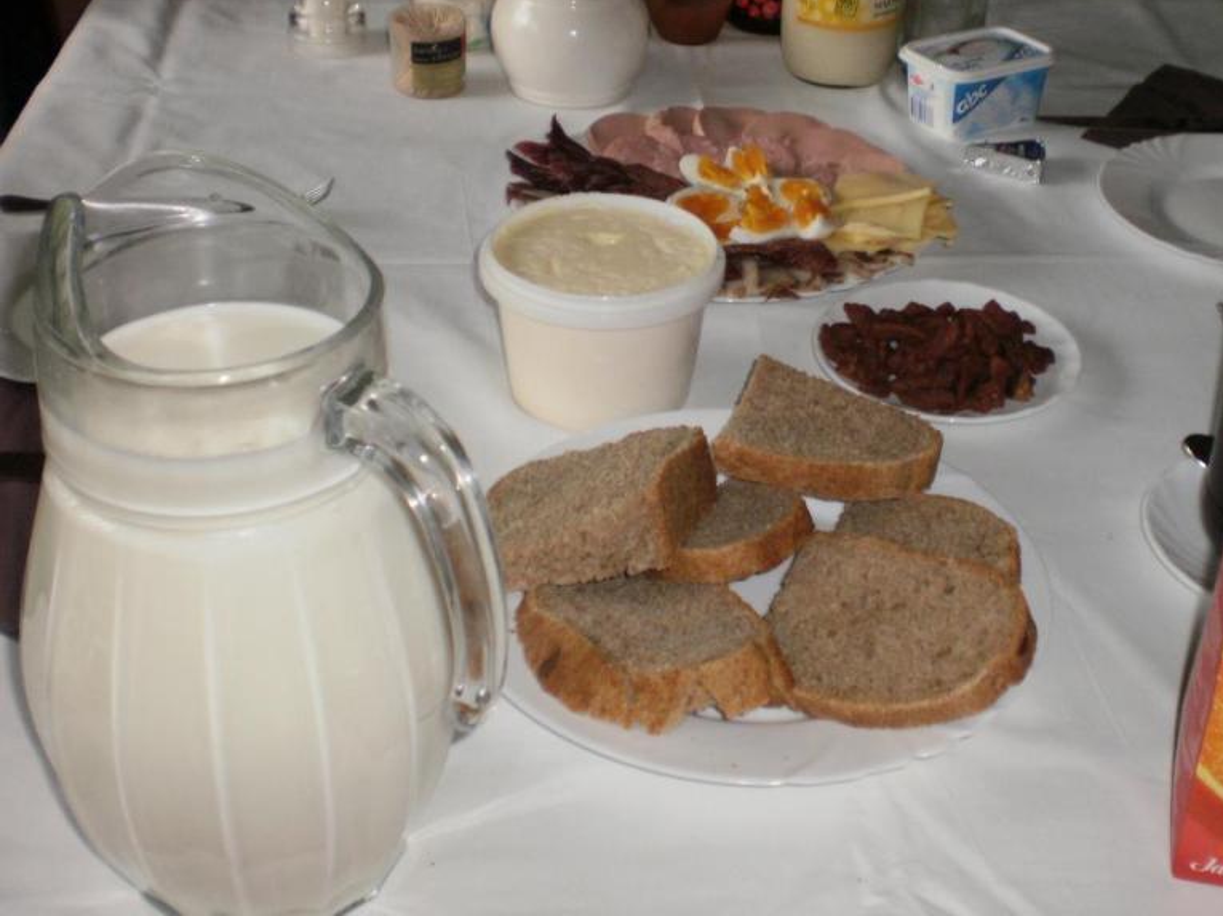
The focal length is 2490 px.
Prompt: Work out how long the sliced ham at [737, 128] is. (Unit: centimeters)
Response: 19.5

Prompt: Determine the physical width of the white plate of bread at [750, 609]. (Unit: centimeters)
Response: 24.8

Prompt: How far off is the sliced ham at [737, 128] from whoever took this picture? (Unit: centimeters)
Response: 157.1

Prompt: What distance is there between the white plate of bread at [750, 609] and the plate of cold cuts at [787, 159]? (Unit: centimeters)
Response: 48.1

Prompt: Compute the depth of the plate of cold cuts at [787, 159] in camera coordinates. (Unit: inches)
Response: 60.9

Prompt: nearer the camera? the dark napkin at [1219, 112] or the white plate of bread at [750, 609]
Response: white plate of bread

